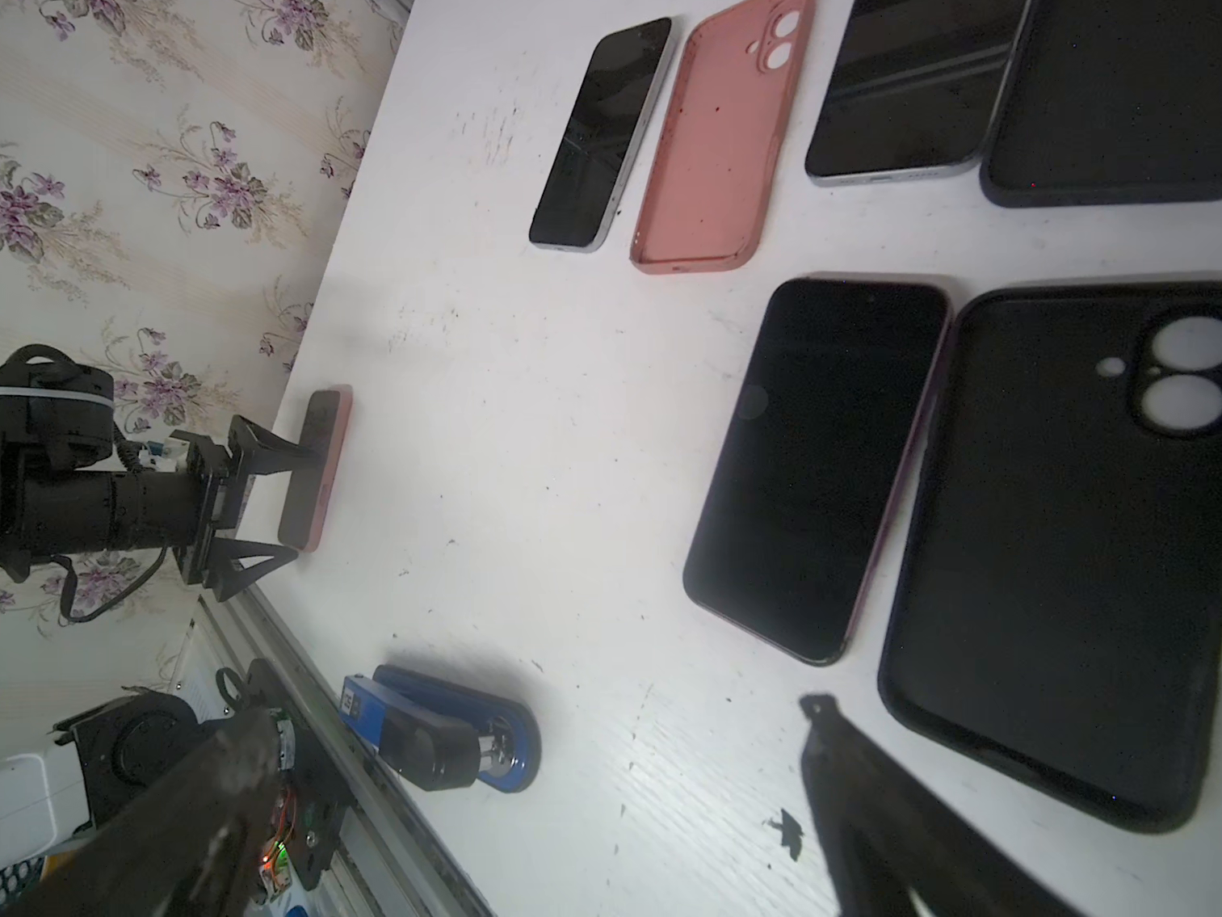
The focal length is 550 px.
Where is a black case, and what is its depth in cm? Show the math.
Location: (1058, 619)
Edge pixels: (1030, 784), (1119, 285)
Size in the image = √((1119 − 1030)² + (784 − 285)²) = 507 px
Actual size ≈ 15.3 cm
Depth = focal length × actual size ÷ size in the image = 550 × 15.3 ÷ 507 = 16.6 cm
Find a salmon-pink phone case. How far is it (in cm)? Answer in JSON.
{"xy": [729, 107], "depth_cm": 30.9}
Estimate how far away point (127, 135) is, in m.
0.571
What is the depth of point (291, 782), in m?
0.423
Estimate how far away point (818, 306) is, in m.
0.240
